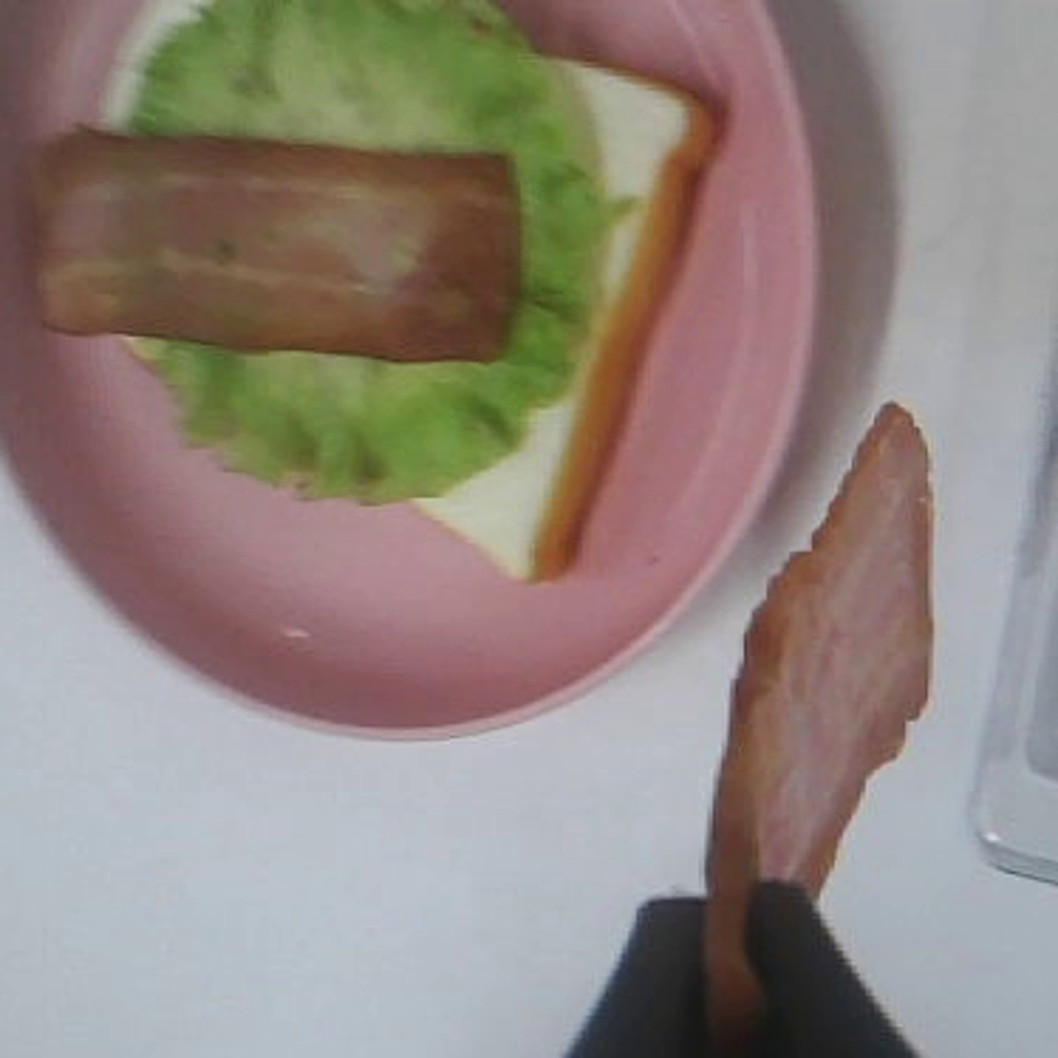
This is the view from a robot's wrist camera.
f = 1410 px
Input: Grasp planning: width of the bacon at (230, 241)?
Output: around 0.042 m
